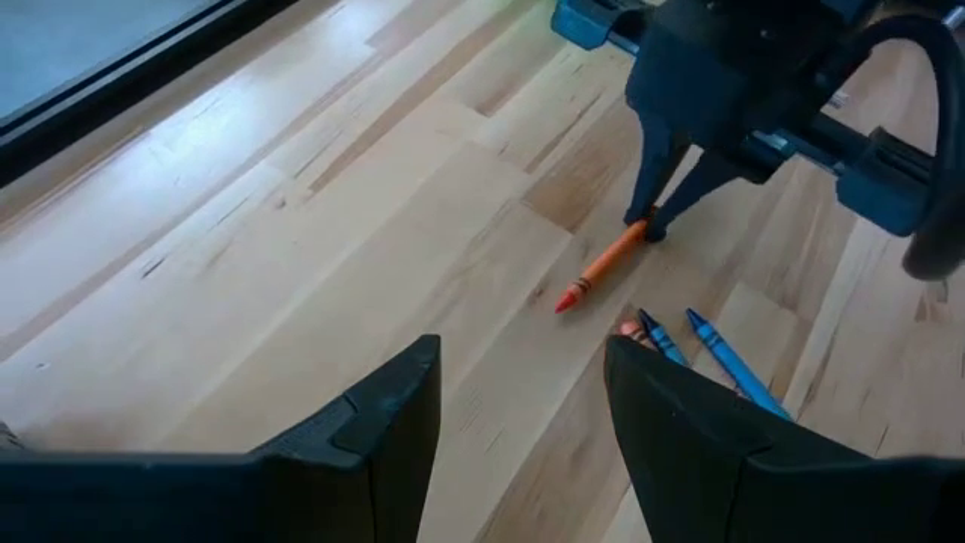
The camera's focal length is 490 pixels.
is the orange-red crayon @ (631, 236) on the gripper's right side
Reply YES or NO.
YES

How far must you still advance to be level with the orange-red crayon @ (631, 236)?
about 16.7 centimetres

